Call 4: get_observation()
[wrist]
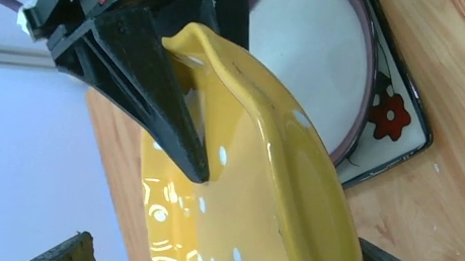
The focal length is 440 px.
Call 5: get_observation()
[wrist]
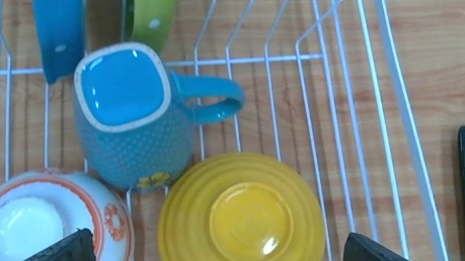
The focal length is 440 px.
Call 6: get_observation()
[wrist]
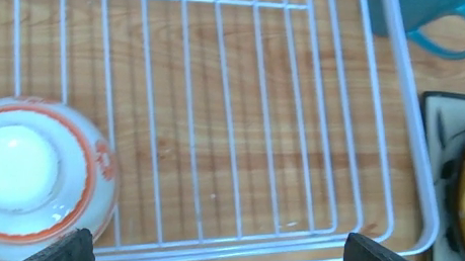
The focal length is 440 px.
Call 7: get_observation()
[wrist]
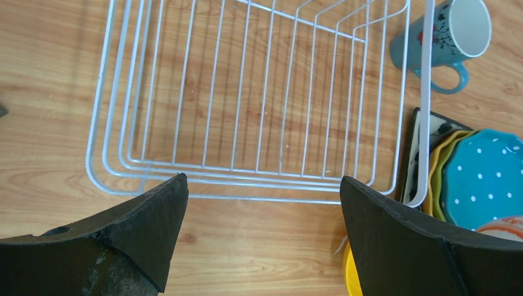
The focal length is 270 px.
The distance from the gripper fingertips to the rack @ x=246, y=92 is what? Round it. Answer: around 20 cm
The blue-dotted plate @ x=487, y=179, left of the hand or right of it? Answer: right
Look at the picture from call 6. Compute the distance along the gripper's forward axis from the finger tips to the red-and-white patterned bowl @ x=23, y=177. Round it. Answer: around 7 cm
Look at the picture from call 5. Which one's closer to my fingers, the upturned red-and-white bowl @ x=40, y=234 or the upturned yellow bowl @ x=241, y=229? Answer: the upturned yellow bowl
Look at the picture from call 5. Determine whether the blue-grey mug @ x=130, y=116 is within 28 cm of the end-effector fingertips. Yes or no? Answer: yes
